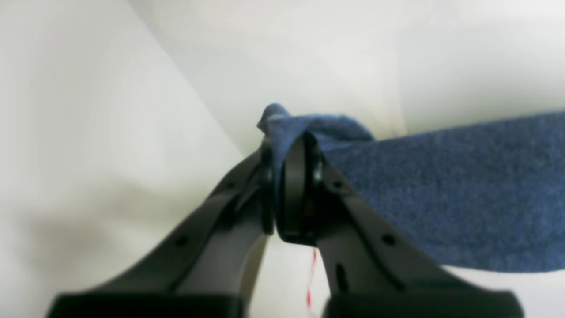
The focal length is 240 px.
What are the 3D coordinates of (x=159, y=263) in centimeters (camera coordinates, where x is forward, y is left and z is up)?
(5.6, 3.0, -2.4)

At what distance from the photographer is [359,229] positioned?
0.066 meters

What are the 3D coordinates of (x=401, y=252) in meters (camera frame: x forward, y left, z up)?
(0.058, -0.028, -0.022)

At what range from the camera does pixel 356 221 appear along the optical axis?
6.8cm

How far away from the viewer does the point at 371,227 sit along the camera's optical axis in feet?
0.217

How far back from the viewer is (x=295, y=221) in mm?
98

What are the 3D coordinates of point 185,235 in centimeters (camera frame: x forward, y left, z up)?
(6.4, 2.7, -2.0)

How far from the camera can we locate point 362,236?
64 mm

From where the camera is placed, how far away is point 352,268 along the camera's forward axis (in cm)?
6.9

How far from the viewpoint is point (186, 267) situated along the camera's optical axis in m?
0.055

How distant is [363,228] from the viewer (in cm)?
6.6

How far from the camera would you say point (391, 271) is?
53 millimetres
